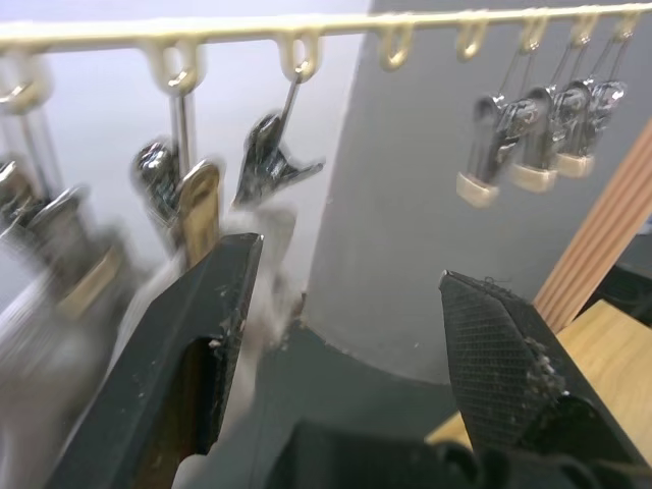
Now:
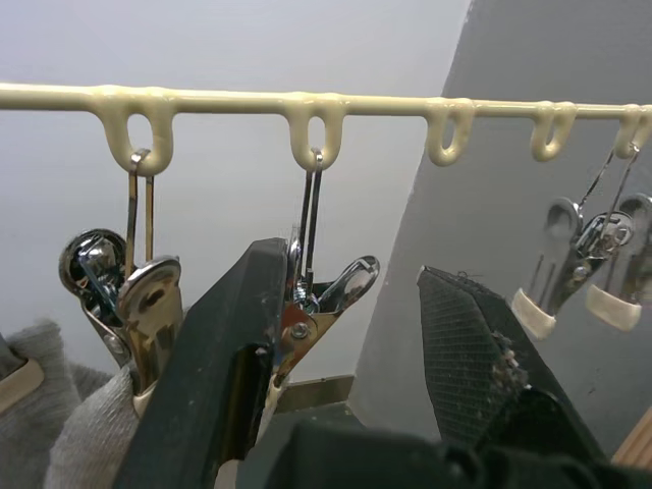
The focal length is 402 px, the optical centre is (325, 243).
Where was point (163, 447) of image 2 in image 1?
on the gripper
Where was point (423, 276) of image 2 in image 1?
on the gripper
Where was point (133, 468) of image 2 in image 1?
on the gripper
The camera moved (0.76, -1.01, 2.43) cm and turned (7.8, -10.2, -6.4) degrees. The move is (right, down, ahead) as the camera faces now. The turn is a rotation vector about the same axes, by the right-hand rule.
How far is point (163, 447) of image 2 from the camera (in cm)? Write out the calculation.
Same point in image 1: it moves with the camera, so can't triangulate
Depth ≈ 5.0 cm
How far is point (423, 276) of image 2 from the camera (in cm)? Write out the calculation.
Same point in image 1: it moves with the camera, so can't triangulate
Depth ≈ 10.3 cm
